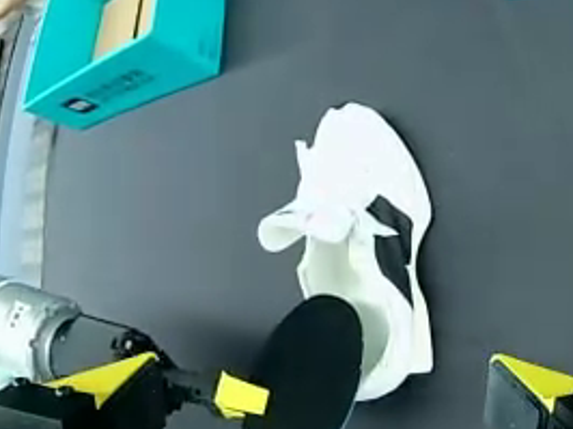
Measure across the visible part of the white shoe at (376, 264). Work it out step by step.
True span ≈ 24.6 cm
Edges: (300, 141), (432, 355)
Apparent span = √((432 - 300)² + (355 - 141)²) = 251 px
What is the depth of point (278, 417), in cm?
31.8
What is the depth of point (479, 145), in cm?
43.8
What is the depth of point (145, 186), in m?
0.658
